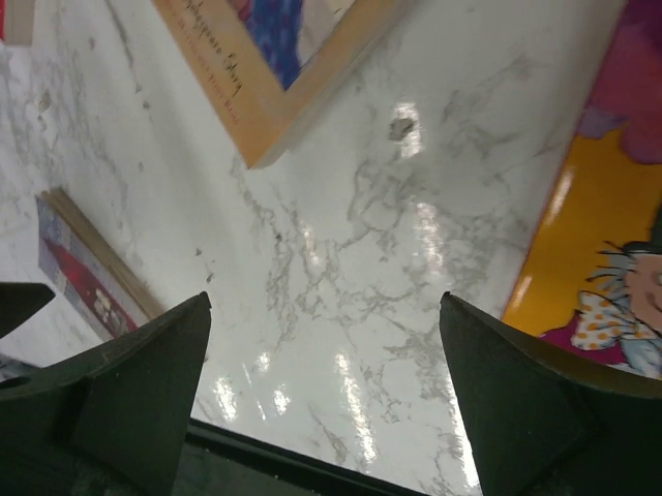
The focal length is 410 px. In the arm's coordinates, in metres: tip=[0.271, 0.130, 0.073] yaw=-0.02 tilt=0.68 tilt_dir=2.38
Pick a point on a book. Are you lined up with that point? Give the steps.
Book: at (267, 59)
Spot straight below the gripper: (389, 245)
Gap right in the image ~ -0.049 m
Gap up in the image ~ 0.083 m
Image right, in the arm's axes = (cos(yaw), sin(yaw)) = (cos(-0.02), sin(-0.02)) = (1.000, -0.020)
Image up, in the arm's axes = (-sin(yaw), cos(yaw)) = (0.020, 1.000)
Move = gap right * image right + gap up * image up = -0.049 * (1.000, -0.020) + 0.083 * (0.020, 1.000) = (-0.047, 0.084) m
Goal = tip + move = (0.271, 0.130) + (-0.047, 0.084) = (0.224, 0.214) m
Length of the move = sqrt((-0.047)**2 + 0.084**2) = 0.096 m
Lined up (within 0.02 m)? 0.096 >= 0.02, so no
